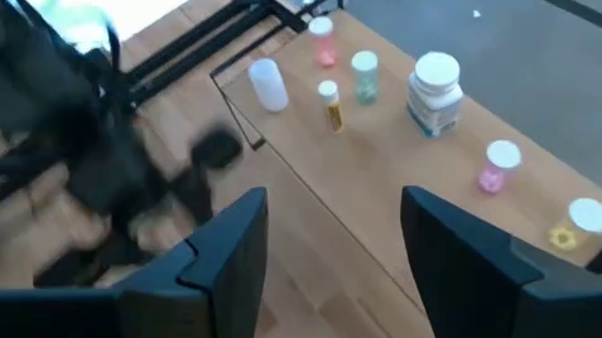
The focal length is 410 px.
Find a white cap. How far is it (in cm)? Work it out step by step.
Position in the image: (590, 215)
Edge pixels: (584, 229), (594, 200)
Apparent span = sqrt((594 - 584)^2 + (229 - 200)^2) = 31 px
Real span ≈ 2.4 cm
Distance from the camera = focal length * real span / apparent span = 410 * 2.4 / 31 = 31.7 cm
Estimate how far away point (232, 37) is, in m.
0.777
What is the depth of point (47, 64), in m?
0.285
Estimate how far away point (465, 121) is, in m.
0.434
